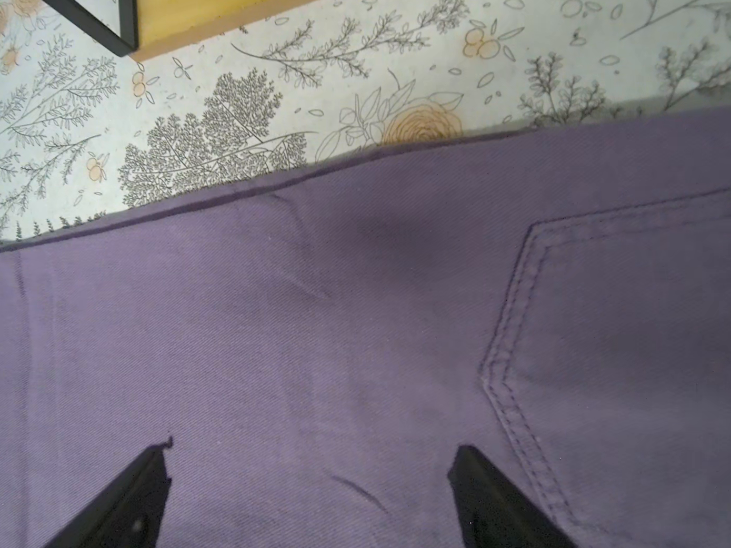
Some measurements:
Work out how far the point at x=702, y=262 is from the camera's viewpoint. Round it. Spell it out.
sixteen centimetres
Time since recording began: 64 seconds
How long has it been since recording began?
It has been 64 seconds since recording began.
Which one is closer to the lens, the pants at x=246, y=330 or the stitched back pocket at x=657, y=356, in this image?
the stitched back pocket
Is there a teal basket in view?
No, there isn't.
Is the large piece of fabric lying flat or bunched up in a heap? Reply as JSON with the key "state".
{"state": "lying flat"}
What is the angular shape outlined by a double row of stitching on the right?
A pocket
